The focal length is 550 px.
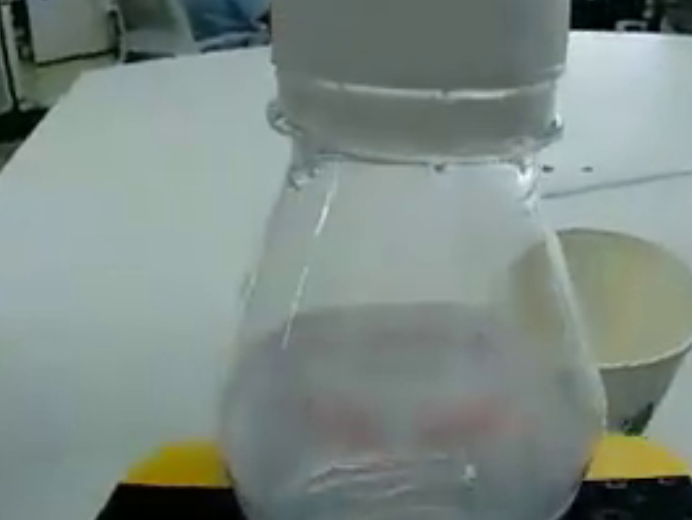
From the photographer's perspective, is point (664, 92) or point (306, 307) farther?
point (664, 92)

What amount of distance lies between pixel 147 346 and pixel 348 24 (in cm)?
24.8

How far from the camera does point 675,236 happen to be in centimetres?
32.4

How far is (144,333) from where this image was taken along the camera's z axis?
0.896 ft

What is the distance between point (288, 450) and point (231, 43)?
2064 millimetres

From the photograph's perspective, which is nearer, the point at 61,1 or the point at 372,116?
the point at 372,116

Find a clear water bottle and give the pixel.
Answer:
(411,395)

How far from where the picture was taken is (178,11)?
1773 mm

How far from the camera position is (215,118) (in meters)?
0.551

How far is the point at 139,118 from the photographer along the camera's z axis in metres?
0.565

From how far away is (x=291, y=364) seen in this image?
0.064 metres

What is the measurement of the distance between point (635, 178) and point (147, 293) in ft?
1.210

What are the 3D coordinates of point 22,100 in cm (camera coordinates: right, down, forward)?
(-211.3, -96.2, 302.2)

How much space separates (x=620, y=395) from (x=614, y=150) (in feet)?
1.239

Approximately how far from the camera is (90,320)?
28.2 centimetres

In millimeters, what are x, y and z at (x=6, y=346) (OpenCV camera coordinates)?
(-187, 52, 261)

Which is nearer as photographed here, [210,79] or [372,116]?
[372,116]

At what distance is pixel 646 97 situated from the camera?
0.583 m
